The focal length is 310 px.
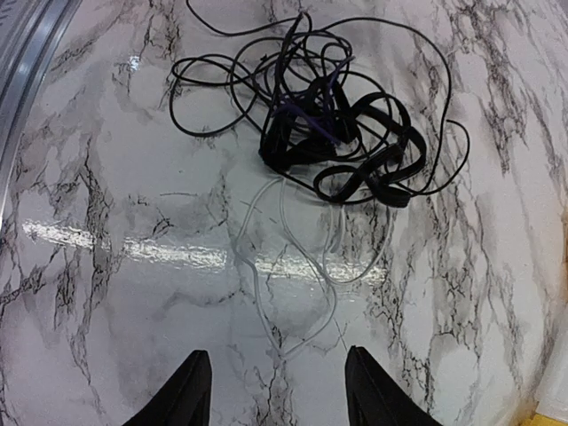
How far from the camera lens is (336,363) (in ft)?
0.553

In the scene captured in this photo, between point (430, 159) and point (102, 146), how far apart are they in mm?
225

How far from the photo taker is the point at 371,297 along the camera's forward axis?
0.178 meters

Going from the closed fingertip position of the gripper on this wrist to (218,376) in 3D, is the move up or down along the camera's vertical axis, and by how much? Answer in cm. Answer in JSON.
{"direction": "down", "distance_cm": 4.5}

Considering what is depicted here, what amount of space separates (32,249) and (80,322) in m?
0.059

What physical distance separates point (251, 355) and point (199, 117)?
0.148m

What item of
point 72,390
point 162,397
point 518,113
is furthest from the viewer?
point 518,113

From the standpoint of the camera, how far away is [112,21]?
0.190 metres

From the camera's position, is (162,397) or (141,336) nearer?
(162,397)

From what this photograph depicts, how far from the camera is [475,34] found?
0.236 m

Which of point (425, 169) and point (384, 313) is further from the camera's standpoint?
point (425, 169)

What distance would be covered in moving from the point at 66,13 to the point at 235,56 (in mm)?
173

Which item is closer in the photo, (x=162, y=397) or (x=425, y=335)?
(x=162, y=397)

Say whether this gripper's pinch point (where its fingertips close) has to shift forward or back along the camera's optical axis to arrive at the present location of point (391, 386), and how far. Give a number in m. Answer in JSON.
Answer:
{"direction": "back", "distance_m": 0.025}

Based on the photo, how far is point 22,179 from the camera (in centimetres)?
16.2

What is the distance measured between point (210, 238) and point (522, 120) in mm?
301

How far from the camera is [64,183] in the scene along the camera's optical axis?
6.54 inches

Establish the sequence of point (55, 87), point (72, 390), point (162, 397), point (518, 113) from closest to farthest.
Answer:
point (162, 397), point (72, 390), point (55, 87), point (518, 113)

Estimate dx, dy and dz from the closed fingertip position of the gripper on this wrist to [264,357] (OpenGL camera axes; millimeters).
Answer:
(-8, -33, -71)

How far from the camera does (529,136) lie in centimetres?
22.2

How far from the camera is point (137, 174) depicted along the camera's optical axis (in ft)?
0.568

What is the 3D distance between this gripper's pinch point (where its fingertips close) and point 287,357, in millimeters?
80

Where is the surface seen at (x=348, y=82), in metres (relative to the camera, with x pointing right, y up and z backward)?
(0.051, 0.091, -0.201)

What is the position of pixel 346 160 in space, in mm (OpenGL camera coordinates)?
(44, 32, -188)

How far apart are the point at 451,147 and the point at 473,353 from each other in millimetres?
157

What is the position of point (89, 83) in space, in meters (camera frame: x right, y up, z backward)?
(-0.135, 0.091, -0.179)

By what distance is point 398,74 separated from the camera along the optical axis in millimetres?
209
